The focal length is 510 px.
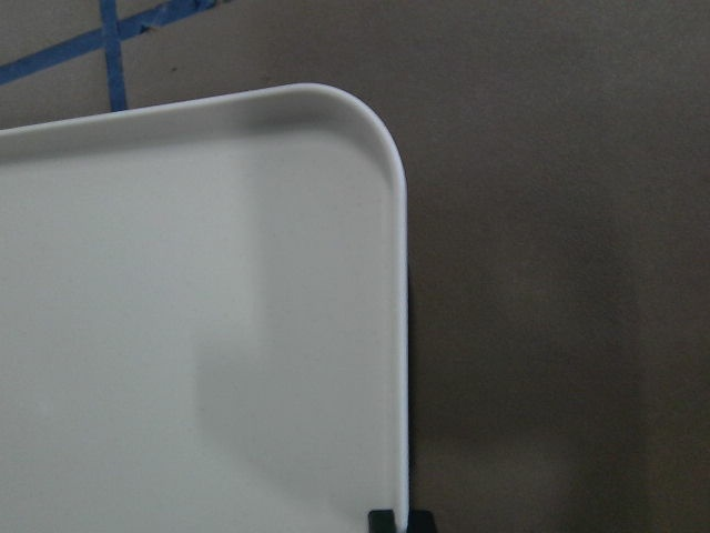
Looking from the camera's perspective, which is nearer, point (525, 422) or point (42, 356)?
point (525, 422)

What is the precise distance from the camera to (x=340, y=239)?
191 mm

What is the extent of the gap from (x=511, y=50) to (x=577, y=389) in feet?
0.393

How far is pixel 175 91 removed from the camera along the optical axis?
232 mm

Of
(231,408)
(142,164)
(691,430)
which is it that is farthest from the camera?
(142,164)

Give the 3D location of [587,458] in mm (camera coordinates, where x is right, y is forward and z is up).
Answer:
(78, 174, -65)

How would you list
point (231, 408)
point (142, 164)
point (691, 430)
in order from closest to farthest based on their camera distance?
point (691, 430) → point (231, 408) → point (142, 164)

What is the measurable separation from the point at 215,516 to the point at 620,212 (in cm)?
18.3

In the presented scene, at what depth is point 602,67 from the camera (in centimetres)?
17.1

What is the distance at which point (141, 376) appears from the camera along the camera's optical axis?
21.0cm

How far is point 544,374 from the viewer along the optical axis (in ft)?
0.585

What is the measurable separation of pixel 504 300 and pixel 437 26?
10.4cm

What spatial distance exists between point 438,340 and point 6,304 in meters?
0.198

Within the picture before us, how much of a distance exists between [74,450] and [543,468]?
19.0cm

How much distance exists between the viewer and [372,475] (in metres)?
0.180

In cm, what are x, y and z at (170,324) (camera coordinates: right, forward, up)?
(-7.5, 20.7, -2.4)

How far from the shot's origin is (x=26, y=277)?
9.20 inches

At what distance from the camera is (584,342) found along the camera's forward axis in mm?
174

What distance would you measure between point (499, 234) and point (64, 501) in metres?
0.211

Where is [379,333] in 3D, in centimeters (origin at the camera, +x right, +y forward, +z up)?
(0.8, 18.4, -2.5)

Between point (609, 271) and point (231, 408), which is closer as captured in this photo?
point (609, 271)

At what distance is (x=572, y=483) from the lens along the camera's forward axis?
0.175 metres
